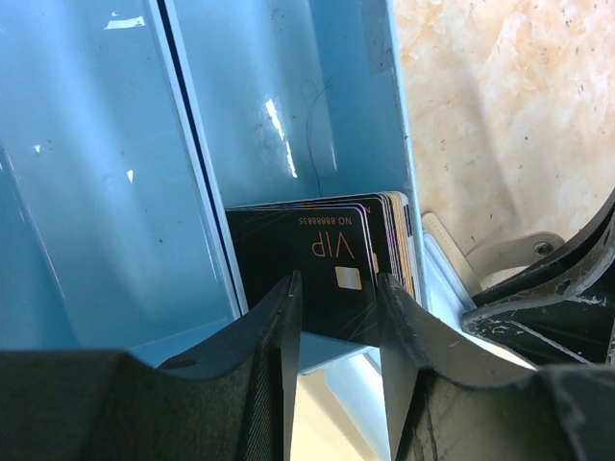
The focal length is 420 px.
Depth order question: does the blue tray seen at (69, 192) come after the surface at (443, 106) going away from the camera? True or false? False.
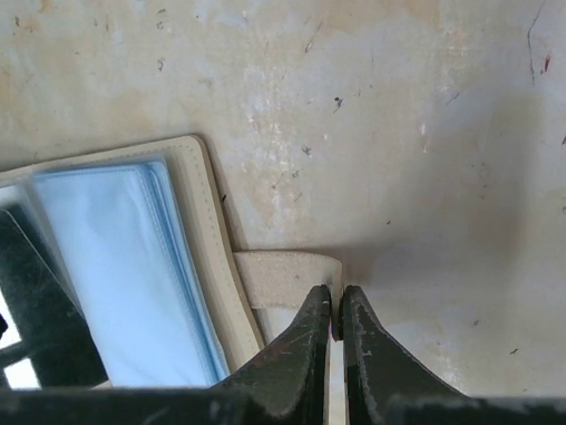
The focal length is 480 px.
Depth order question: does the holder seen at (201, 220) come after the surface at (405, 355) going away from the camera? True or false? True.
